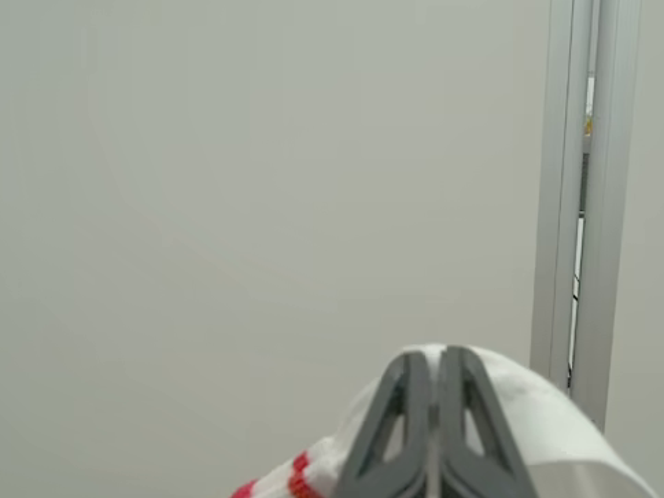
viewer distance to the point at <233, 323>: 26.8 inches
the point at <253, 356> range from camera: 26.7 inches
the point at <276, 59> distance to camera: 25.1 inches
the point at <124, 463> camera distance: 29.3 inches
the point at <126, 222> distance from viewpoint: 28.1 inches
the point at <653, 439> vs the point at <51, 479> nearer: The point at <653, 439>
